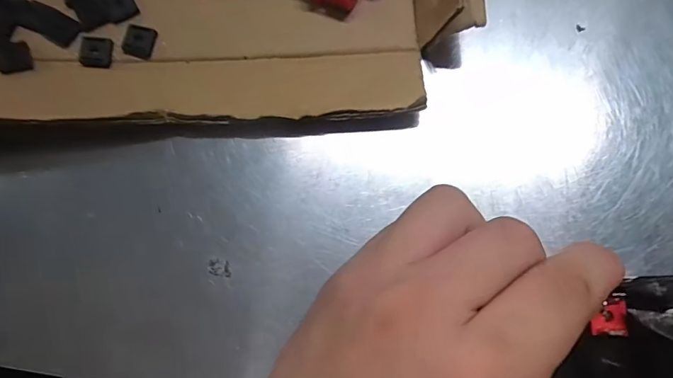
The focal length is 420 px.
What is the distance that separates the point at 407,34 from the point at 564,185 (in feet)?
0.894

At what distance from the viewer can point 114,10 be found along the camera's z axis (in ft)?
0.663

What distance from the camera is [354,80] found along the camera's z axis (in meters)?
0.193

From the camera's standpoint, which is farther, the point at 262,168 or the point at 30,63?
the point at 262,168

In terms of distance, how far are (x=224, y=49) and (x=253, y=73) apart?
21 mm

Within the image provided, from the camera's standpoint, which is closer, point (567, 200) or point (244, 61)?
point (244, 61)

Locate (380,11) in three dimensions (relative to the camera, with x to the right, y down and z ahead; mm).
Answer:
(22, -87, 207)

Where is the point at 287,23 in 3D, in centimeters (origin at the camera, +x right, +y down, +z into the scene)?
(-2.4, -8.0, 20.5)

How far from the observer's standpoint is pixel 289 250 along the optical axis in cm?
45.0

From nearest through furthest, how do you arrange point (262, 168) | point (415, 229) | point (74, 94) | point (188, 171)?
point (415, 229) < point (74, 94) < point (188, 171) < point (262, 168)

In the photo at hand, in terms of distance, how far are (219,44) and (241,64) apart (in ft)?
0.054

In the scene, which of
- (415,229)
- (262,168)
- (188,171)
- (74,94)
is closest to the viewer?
(415,229)

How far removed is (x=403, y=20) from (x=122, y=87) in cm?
13.6

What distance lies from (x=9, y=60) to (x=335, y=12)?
0.152 meters

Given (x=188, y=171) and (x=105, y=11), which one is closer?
(x=105, y=11)

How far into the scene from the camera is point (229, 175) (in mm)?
411

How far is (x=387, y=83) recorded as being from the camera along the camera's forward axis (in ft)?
0.631

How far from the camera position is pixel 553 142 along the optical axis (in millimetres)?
394

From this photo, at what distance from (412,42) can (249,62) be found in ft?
0.257

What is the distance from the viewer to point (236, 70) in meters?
0.198

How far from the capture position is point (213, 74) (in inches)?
7.74

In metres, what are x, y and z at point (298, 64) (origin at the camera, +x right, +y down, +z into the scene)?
(-0.018, -0.058, 0.199)

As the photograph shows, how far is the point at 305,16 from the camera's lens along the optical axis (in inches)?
8.13
